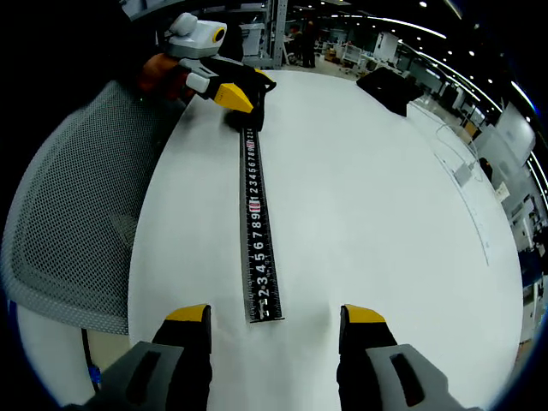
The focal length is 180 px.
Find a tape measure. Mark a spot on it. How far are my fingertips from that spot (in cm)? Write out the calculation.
Where the fingertips would meet: pixel (281, 300), depth: about 12.5 cm
Tape measure: pixel (261, 293), depth: about 13.2 cm
Ahead = object depth - fingertip depth = 13.2 - 12.5 = 0.7 cm
Right of the fingertips: about -1.5 cm
Down from the fingertips: about -0.3 cm
Straight-line distance = sqrt(ahead^2 + right^2 + down^2) = sqrt(0.7^2 + (-1.5)^2 + (-0.3)^2) = 1.7 cm
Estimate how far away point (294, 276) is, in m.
0.155
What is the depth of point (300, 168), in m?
0.220
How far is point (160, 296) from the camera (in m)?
0.133
